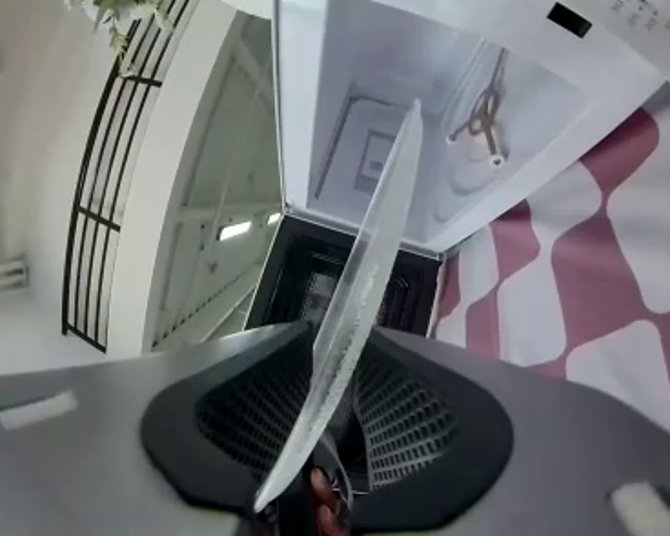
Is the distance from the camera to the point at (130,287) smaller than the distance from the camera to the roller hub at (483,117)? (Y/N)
N
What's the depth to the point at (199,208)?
Somewhere near 303 cm.
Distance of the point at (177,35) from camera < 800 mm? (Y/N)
N
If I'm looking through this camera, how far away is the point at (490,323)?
About 26 cm from the camera.
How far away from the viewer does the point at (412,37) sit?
31 cm.
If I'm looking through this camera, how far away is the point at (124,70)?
About 196 cm from the camera.
